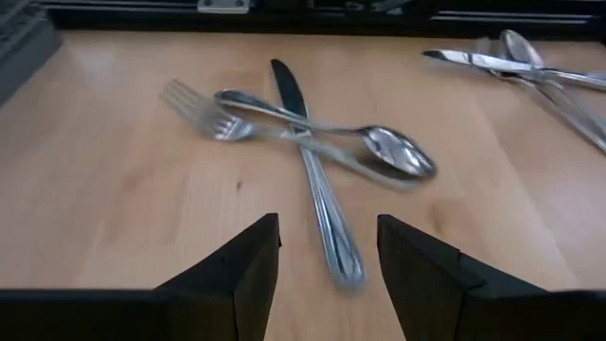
### Question for the scene: gripper goes 70 mm ahead in its facing direction — is the spoon at (x=393, y=150) still beyond it? Reply YES or NO.
YES

### Is the target, the fork at (x=204, y=113), left or right of where the fingers are?
left

### side-to-side offset of the knife at (x=317, y=180) from fingertips
(in millimetres)
left: 2 mm

